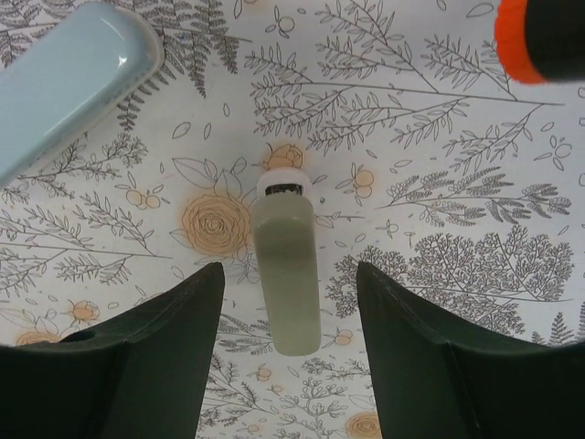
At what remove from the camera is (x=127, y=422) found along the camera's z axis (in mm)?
68

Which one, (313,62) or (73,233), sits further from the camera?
(73,233)

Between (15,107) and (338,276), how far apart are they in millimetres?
181

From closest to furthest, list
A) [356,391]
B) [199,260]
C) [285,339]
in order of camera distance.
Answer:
[285,339]
[199,260]
[356,391]

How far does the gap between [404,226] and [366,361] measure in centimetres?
11.4

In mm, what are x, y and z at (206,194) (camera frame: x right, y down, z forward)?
(-49, -16, 201)

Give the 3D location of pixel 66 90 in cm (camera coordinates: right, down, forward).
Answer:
(-8.6, -5.1, 13.6)

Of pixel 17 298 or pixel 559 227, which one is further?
pixel 17 298

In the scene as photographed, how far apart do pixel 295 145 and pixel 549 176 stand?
0.14m

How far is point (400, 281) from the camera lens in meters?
0.23

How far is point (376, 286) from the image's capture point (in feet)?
0.38

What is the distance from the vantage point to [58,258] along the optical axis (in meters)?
0.22

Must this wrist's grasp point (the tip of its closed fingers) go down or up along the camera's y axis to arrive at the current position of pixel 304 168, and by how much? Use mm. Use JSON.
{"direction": "up", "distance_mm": 49}

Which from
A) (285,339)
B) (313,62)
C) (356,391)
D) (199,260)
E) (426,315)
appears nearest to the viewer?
(426,315)

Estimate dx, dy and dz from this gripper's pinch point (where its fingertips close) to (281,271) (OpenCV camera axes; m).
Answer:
(-0.004, 0.003, 0.020)

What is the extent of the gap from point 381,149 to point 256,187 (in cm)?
7.0

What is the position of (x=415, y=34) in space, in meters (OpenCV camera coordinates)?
(0.056, -0.087, 0.164)

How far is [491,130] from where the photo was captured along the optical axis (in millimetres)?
184

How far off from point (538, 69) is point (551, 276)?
18.5 centimetres

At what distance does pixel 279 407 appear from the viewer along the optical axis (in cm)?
28.8

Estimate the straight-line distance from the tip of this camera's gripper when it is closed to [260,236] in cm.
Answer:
2.1

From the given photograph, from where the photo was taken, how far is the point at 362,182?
19.8 cm

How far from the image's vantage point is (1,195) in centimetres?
20.2

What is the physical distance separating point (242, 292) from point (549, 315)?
210 millimetres

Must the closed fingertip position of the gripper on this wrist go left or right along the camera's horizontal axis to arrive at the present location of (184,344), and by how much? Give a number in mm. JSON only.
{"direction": "left", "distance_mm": 28}

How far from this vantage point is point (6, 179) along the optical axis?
0.15 m

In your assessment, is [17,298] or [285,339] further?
[17,298]
